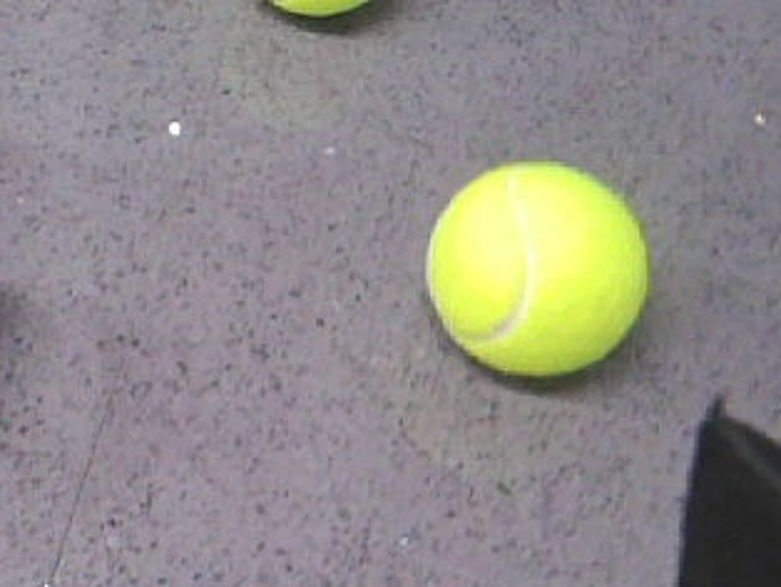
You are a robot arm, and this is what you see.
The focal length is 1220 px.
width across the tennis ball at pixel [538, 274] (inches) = 3
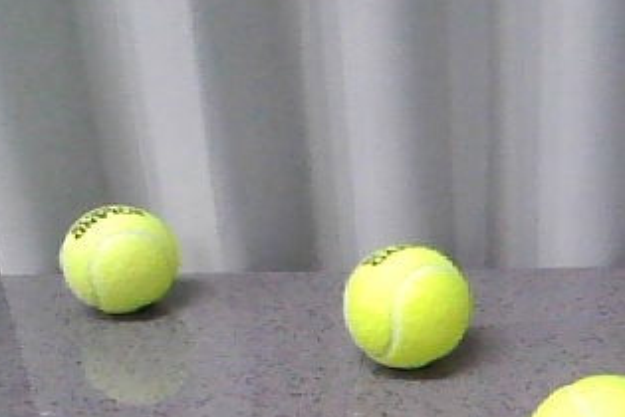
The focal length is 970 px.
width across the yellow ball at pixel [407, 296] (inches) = 3
